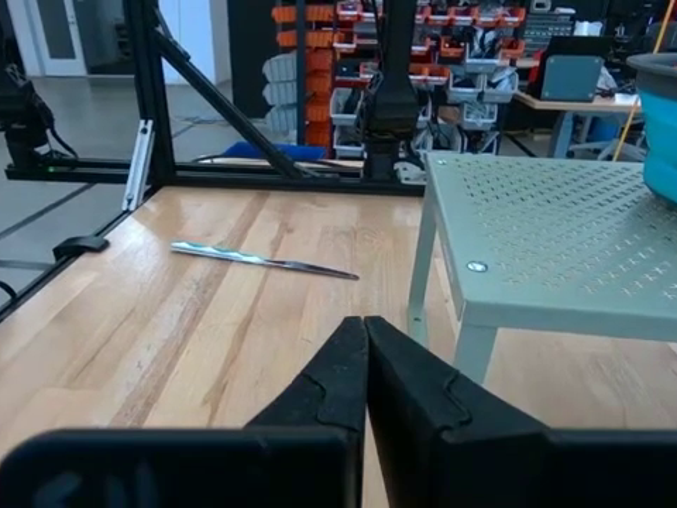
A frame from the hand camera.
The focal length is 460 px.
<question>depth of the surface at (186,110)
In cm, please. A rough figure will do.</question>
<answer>451cm</answer>
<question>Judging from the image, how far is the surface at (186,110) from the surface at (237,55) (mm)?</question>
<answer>1109mm</answer>
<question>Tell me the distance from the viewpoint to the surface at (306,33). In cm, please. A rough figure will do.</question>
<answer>246cm</answer>
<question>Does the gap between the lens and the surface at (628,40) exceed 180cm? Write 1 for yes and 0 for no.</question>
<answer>1</answer>
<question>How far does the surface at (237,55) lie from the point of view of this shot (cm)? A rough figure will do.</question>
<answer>366cm</answer>
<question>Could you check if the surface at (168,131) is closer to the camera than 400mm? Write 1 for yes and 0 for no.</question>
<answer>0</answer>
